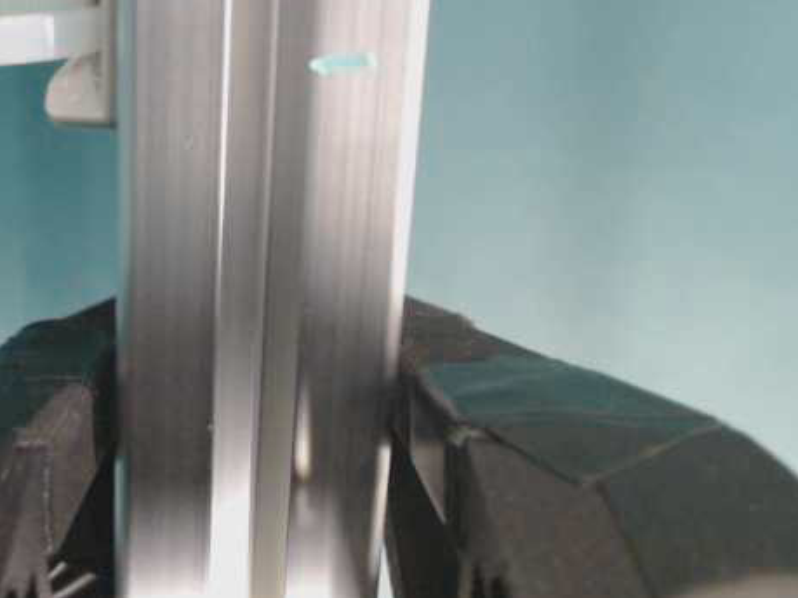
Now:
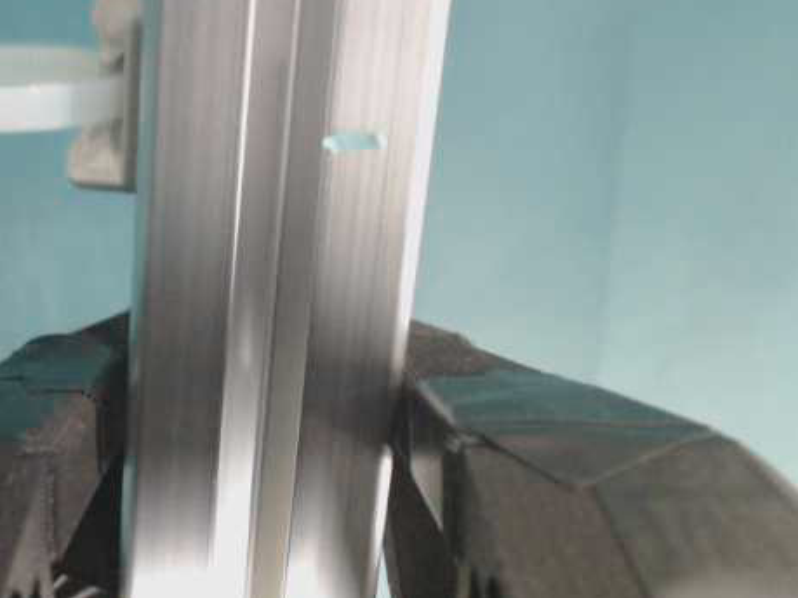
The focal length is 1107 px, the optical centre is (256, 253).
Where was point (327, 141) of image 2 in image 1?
moved
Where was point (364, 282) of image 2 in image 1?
moved
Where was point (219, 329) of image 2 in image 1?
moved
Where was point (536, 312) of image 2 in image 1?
out of view
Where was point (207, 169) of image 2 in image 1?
moved
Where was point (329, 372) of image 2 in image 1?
moved
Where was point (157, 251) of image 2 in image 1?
moved
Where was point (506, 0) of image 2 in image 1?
out of view
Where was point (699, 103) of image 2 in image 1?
out of view
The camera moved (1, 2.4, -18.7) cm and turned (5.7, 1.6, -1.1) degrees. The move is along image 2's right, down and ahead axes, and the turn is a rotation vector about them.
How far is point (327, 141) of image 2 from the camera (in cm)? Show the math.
In image 1: it moved, so can't triangulate
Estimated depth ≈ 11.5 cm
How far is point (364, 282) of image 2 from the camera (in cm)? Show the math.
In image 1: it moved, so can't triangulate
Estimated depth ≈ 11.9 cm
